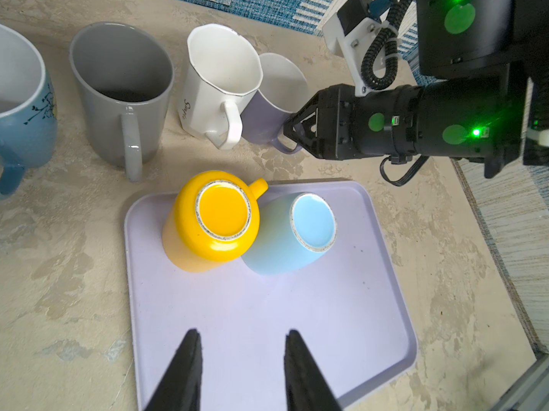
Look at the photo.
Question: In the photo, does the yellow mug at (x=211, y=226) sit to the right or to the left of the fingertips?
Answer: left

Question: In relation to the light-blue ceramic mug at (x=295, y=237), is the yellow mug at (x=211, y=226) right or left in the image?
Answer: left

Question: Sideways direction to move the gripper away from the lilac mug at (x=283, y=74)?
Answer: left

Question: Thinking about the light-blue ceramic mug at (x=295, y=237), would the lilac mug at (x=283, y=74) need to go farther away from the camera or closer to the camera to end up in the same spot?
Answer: closer

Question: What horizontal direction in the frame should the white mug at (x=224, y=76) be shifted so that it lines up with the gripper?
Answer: right

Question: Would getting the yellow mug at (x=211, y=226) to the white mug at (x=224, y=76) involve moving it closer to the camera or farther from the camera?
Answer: farther

